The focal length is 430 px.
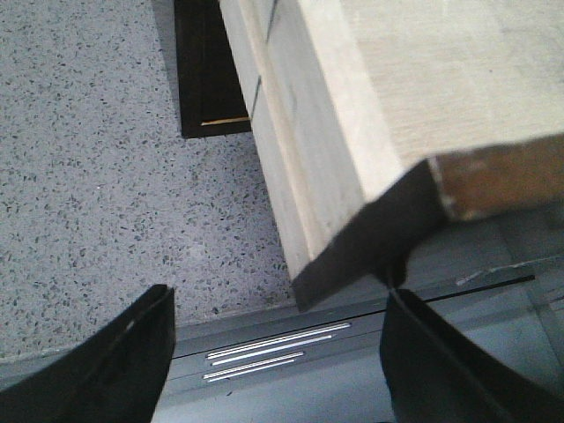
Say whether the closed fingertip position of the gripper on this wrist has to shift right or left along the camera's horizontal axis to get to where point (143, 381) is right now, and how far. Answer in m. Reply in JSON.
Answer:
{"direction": "left", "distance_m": 0.028}

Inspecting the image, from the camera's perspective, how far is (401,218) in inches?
2.54

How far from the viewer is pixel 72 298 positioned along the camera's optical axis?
0.22 metres

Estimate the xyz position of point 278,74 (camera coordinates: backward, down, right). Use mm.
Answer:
(-113, -31, -1)

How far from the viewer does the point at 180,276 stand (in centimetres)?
23.2

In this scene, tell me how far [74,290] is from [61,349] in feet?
0.09

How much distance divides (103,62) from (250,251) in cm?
16.0

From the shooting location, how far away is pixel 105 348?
80 millimetres

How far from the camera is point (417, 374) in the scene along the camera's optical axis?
0.09 m

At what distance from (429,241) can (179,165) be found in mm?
217

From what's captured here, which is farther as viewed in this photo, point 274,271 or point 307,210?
point 274,271

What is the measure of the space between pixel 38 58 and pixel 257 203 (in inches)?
6.63

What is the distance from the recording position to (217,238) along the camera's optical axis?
245 millimetres

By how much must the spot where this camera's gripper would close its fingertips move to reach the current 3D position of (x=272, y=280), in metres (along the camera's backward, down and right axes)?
(-0.124, 0.015, -0.005)

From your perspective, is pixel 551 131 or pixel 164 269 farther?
pixel 164 269

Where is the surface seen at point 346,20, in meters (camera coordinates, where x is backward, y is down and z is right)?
(-0.091, -0.036, 0.013)

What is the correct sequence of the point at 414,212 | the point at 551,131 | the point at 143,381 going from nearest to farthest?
the point at 414,212, the point at 143,381, the point at 551,131

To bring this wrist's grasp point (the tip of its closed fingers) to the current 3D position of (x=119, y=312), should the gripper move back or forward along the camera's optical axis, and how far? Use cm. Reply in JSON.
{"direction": "forward", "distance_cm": 10.3}

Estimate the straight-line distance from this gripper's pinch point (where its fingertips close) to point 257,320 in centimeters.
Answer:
13.6

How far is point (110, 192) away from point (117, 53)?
0.10 meters

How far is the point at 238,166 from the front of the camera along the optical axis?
268 millimetres

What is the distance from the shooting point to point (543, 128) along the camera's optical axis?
0.635ft

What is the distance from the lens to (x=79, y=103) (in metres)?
0.27

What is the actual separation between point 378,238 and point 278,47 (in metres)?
0.06

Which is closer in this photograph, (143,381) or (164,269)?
(143,381)

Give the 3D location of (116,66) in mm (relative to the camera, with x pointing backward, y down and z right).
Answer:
(-286, -83, -108)

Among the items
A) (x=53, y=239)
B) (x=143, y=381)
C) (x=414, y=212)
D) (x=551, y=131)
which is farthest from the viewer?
(x=53, y=239)
